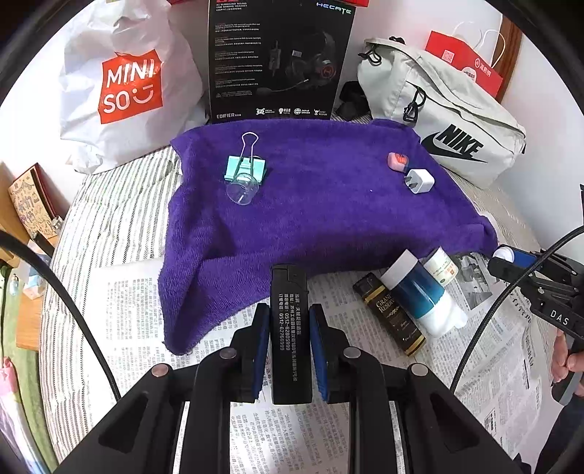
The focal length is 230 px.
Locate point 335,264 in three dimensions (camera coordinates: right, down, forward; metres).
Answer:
(0.036, 0.009, 0.168)

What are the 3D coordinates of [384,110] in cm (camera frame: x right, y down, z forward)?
(16.4, -24.4, 29.9)

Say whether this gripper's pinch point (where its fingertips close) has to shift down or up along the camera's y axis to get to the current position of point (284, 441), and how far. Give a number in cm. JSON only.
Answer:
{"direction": "down", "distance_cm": 9.1}

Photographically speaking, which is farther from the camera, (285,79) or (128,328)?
(285,79)

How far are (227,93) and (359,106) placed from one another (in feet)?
0.861

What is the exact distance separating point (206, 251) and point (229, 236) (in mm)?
46

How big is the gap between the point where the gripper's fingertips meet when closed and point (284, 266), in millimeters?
27

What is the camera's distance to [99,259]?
168 millimetres

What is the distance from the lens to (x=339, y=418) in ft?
0.400

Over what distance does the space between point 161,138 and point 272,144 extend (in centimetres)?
15.9

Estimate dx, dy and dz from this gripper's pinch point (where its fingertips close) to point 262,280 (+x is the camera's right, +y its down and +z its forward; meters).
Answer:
(-0.017, -0.016, 0.023)

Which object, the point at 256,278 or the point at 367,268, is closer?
the point at 256,278

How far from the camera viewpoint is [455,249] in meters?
0.202

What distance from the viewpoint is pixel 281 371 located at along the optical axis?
99mm

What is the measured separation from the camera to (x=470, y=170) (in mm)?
296

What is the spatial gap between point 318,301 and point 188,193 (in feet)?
0.462

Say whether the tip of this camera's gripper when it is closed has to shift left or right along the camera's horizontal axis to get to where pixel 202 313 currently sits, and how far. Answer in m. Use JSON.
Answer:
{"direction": "left", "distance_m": 0.060}

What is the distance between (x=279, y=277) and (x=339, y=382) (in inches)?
2.77

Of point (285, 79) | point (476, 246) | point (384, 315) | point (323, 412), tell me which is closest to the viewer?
point (323, 412)

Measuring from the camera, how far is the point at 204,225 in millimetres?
168

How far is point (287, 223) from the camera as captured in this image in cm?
20.5

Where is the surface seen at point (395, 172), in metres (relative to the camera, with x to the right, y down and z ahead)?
(0.150, -0.114, 0.275)

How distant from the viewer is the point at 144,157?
0.258 meters

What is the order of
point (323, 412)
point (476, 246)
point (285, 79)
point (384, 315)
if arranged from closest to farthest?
point (323, 412) < point (384, 315) < point (476, 246) < point (285, 79)

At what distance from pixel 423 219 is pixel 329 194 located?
0.121 metres

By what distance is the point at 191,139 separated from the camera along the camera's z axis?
22.0 cm

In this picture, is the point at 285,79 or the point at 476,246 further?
the point at 285,79
